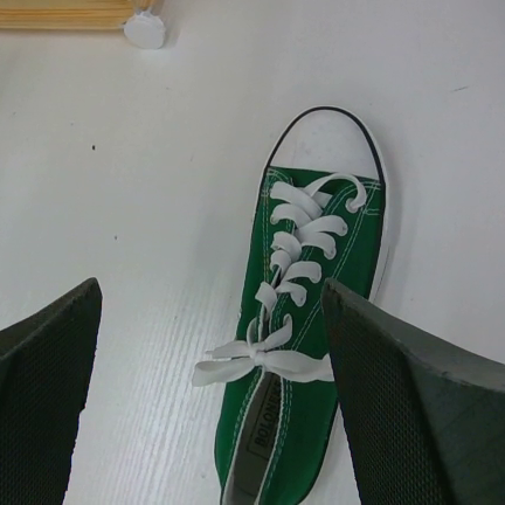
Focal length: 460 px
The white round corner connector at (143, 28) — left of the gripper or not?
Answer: yes
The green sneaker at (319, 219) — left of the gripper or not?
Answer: no
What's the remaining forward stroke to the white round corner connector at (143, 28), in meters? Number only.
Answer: 0.31
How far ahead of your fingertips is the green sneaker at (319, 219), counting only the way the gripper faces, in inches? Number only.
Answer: 4
